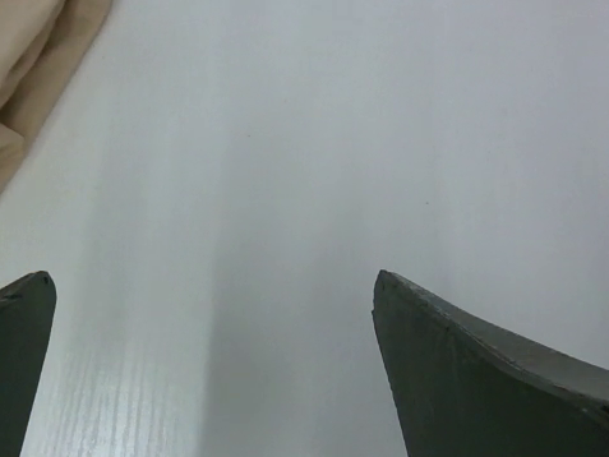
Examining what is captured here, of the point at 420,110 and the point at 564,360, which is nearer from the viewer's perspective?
the point at 564,360

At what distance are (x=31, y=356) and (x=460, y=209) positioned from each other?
0.171 metres

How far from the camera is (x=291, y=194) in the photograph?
237 mm

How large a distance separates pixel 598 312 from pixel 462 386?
0.456ft

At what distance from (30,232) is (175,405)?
0.337 feet

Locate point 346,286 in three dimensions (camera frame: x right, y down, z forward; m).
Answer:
(0.016, 0.023, 0.223)

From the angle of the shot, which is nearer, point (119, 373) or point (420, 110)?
point (119, 373)

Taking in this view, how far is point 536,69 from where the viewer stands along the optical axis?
0.254m

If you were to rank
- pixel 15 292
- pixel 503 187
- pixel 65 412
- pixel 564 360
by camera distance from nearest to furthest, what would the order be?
1. pixel 564 360
2. pixel 15 292
3. pixel 65 412
4. pixel 503 187

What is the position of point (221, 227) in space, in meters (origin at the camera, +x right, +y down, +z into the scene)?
(-0.036, 0.000, 0.233)

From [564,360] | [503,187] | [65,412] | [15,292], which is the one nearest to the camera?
[564,360]

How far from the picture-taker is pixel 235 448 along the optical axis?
0.665 feet

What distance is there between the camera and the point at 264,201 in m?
0.236

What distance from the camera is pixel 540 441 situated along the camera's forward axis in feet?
0.259

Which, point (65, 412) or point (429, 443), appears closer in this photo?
point (429, 443)

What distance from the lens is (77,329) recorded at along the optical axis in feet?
0.716

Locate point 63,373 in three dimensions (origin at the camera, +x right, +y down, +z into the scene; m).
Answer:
(-0.098, 0.059, 0.212)

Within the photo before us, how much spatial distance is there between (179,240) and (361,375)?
0.091 m

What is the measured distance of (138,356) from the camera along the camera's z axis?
0.215 m

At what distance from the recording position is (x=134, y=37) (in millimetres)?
269

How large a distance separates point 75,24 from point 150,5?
0.039m

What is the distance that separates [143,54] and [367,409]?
19.3 centimetres

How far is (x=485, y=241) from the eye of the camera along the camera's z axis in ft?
0.747
